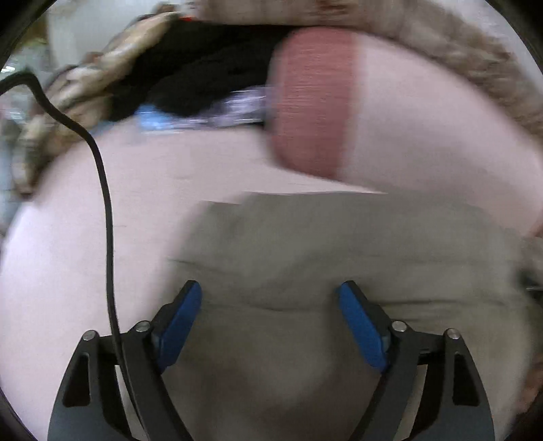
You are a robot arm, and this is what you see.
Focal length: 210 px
The photo places the spot at (x=205, y=262) at a depth of 6.8 in.
The photo places the spot at (x=388, y=130) at a depth of 8.1 in.
The photo places the spot at (x=158, y=233) at a depth of 7.4 in.
The photo places the spot at (x=183, y=104) at a depth of 10.3 in.
The photo places the spot at (x=122, y=104) at a depth of 11.5 in.
The photo places the spot at (x=323, y=92) at a depth of 8.1 in.
The spot at (x=173, y=172) lies at roughly 9.0 in from the camera.
